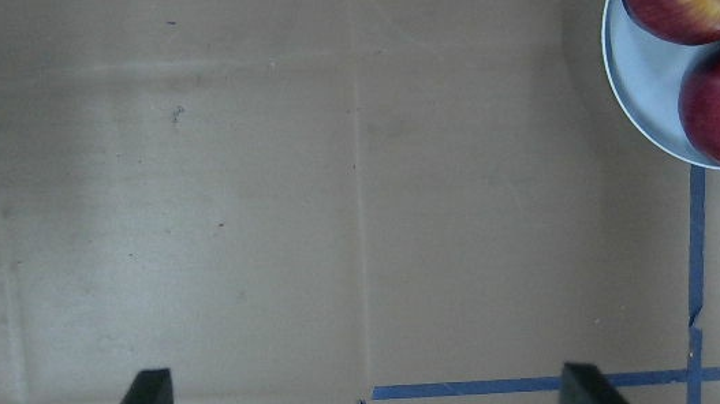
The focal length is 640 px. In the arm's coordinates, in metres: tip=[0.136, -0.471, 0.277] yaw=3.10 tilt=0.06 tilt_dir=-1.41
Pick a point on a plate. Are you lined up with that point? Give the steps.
Plate: at (642, 83)
Going straight down, the gripper lands at: (339, 216)
Gap right in the picture ≈ 0.201 m
Gap up in the picture ≈ 0.086 m
Picture right, in the arm's axes = (cos(yaw), sin(yaw)) = (cos(3.10), sin(3.10)) = (-0.999, 0.042)
Picture up, in the arm's axes = (-sin(yaw), cos(yaw)) = (-0.042, -0.999)
Move = gap right · picture right + gap up · picture up = 0.201 · (-0.999, 0.042) + 0.086 · (-0.042, -0.999) = (-0.204, -0.077) m
Target = tip + move = (0.136, -0.471) + (-0.204, -0.077) = (-0.068, -0.548) m
Distance to move = √((-0.204)² + (-0.077)²) = 0.218 m
Lined up (within 0.02 m)? 0.218 ≥ 0.02, so no
